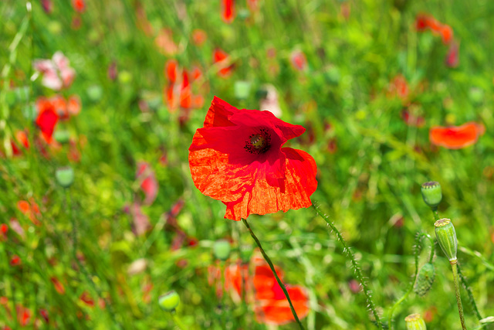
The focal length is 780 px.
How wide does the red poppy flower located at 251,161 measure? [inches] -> approximately 2.5 inches
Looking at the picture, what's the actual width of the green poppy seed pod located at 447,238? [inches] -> approximately 0.3 inches
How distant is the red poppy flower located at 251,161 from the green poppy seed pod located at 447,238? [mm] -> approximately 114 millimetres
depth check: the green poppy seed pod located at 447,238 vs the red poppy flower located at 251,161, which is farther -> the red poppy flower
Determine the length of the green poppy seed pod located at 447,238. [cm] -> approximately 2.0 centimetres
